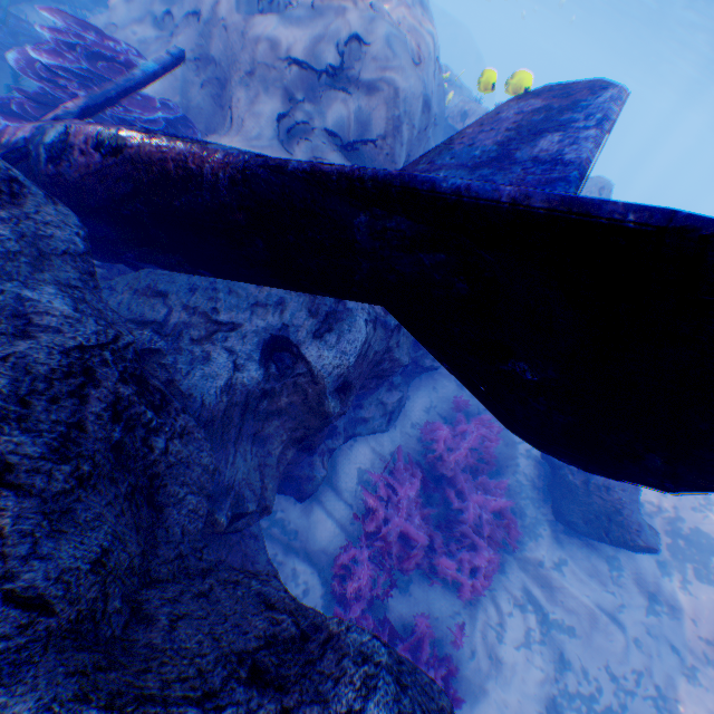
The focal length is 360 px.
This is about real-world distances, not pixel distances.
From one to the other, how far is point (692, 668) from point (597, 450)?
26.5 feet

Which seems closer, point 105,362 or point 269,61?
point 105,362

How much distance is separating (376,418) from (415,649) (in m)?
3.76

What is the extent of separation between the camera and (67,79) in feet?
16.3

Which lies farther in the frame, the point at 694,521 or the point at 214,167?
the point at 694,521

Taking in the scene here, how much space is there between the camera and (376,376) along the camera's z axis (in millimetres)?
5648

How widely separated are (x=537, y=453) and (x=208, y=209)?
333 inches

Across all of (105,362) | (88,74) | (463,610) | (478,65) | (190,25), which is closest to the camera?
(105,362)

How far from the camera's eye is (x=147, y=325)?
139 inches

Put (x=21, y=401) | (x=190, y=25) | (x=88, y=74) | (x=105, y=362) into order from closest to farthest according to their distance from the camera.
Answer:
(x=21, y=401) → (x=105, y=362) → (x=88, y=74) → (x=190, y=25)

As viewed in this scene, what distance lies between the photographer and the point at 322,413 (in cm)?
419

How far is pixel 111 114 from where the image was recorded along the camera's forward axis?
547 centimetres

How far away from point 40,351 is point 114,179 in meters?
1.42

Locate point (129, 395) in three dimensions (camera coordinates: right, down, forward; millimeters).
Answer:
(-1514, 257, 2381)

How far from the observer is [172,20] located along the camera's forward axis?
7066 millimetres

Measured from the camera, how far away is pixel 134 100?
529cm

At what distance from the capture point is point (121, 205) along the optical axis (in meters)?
2.78

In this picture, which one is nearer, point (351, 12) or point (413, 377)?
point (351, 12)

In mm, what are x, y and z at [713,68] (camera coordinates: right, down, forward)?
(30920, -25017, 30969)

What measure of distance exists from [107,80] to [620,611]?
40.6 feet

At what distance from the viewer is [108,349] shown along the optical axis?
236cm

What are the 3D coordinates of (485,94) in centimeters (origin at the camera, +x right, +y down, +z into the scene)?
(1344, -2741, 3725)

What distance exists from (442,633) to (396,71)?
30.1 feet
